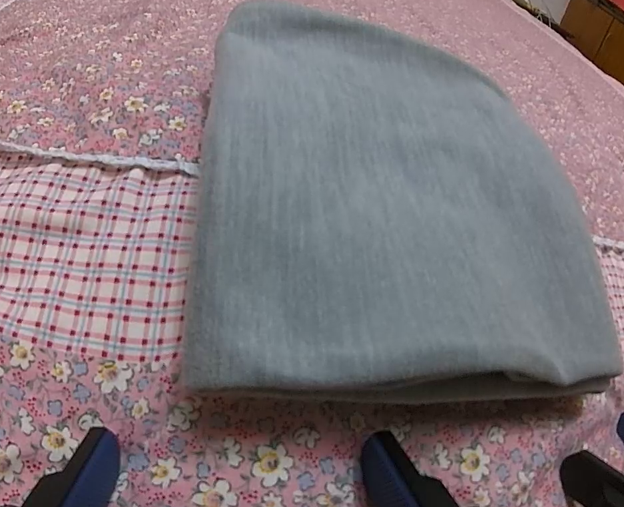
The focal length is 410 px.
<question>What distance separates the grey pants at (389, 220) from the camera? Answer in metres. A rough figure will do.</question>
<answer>~0.12 metres</answer>
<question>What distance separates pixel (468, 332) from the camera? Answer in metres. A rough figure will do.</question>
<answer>~0.10 metres</answer>
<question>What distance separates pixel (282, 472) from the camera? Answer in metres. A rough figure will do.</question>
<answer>~0.10 metres</answer>
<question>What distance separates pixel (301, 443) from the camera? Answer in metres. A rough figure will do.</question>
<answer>~0.11 metres</answer>
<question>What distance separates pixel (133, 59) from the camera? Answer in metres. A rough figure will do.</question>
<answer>~0.23 metres</answer>
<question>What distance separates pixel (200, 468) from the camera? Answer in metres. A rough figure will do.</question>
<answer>~0.10 metres</answer>
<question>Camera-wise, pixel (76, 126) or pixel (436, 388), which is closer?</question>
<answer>pixel (436, 388)</answer>
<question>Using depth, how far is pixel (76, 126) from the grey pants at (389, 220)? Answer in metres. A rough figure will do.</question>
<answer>~0.15 metres</answer>
